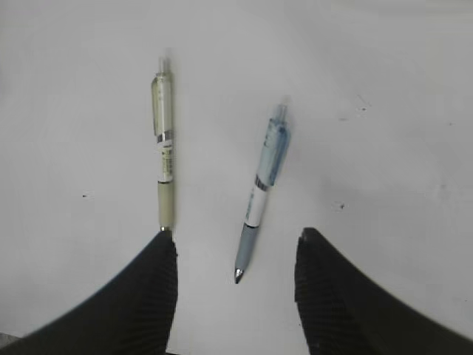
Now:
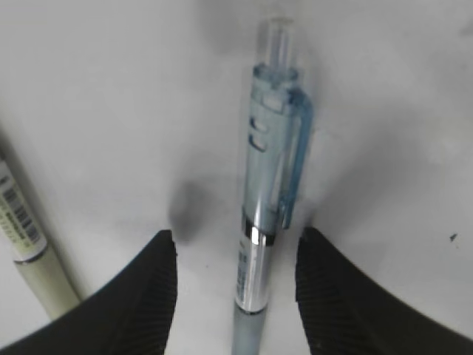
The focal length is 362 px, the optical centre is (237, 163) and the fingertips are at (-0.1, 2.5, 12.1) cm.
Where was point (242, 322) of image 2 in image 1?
[245, 233]
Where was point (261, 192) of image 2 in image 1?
[265, 164]
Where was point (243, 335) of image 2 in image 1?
[245, 241]
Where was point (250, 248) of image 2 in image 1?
[256, 188]
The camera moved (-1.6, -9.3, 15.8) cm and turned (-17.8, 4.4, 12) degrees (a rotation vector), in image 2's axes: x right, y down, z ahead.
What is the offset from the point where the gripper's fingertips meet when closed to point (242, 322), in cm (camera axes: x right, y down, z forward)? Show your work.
Match in image 1: (245, 233)
Lens distortion: small
Without the rotation = (245, 233) rotated by (17.8, -4.4, -12) degrees = (220, 120)
Shift in y = 120 - 322 = -202 px
Pixels from centre = 120 - 163 = -43 px
Depth = (focal length · move down - pixels from centre · move ahead) / shift = (362 · (-9.3) - (-43) · 15.8) / (-202) = (-3366.6 - (-679.4)) / (-202) = -2687.2 / (-202) = 13.3 cm
Right of the camera = (x - centre x) · depth / focal length = (242 - 237) · 13.3 / 362 = 0.2 cm
Down from the camera = (y - centre y) · depth / focal length = (322 - 163) · 13.3 / 362 = 5.8 cm
From the fingertips = (right, down, depth) - fingertips = (0.2, 5.8, 13.3) - (-0.1, 2.5, 12.1) = (0.3, 3.3, 1.2) cm
Between the fingers? no
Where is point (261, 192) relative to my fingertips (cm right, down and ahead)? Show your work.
Match in image 1: (265, 164)
Lens distortion: small
Without the rotation = (265, 164) rotated by (17.8, -4.4, -12) degrees = (225, 46)
Shift in y = 46 - 192 = -146 px
Pixels from centre = 46 - 163 = -117 px
Depth = (focal length · move down - pixels from centre · move ahead) / shift = (362 · (-9.3) - (-117) · 15.8) / (-146) = (-3366.6 - (-1848.6)) / (-146) = -1518 / (-146) = 10.4 cm
Right of the camera = (x - centre x) · depth / focal length = (261 - 237) · 10.4 / 362 = 0.7 cm
Down from the camera = (y - centre y) · depth / focal length = (192 - 163) · 10.4 / 362 = 0.8 cm
From the fingertips = (right, down, depth) - fingertips = (0.7, 0.8, 10.4) - (-0.1, 2.5, 12.1) = (0.8, -1.7, -1.7) cm
Between the fingers? no
